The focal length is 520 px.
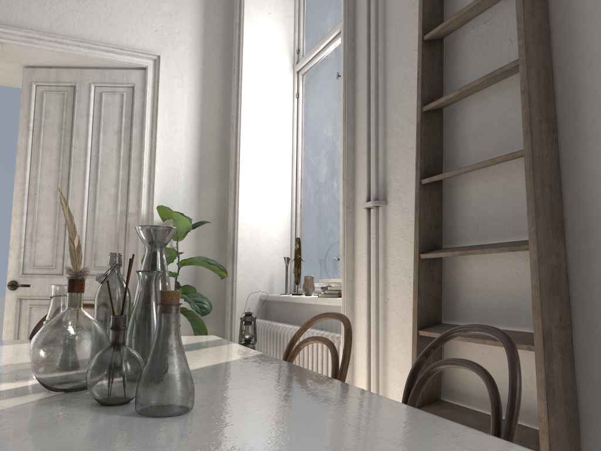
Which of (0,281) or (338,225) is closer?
(338,225)

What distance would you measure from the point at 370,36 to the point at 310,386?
1702 mm

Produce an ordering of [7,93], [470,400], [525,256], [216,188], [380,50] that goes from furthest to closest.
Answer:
[7,93] → [216,188] → [380,50] → [470,400] → [525,256]

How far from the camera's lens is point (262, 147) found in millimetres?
4317

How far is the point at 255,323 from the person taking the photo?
3210 millimetres

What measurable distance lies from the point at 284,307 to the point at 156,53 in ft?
7.89

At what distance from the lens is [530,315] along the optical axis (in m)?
1.46

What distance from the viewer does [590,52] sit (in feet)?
4.38

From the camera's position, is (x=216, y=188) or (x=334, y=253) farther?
(x=216, y=188)

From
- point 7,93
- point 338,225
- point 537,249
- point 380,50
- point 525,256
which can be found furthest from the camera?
point 7,93

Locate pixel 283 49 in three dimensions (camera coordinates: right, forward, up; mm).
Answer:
(-144, 4481, 1557)

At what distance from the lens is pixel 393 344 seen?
2.07 m

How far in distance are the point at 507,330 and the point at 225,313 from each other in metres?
3.12

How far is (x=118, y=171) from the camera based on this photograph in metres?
4.29

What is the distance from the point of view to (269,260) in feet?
13.9

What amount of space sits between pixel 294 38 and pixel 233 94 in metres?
0.75

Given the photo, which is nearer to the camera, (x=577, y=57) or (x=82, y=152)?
(x=577, y=57)

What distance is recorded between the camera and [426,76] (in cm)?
183

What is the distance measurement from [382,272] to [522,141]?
841 millimetres

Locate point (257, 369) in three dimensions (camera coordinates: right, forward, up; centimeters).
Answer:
(-12, 140, -37)

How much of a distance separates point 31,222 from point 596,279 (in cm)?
416

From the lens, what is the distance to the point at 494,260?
5.25ft

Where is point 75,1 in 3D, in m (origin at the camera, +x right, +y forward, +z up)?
(-1.81, 4.18, 1.84)
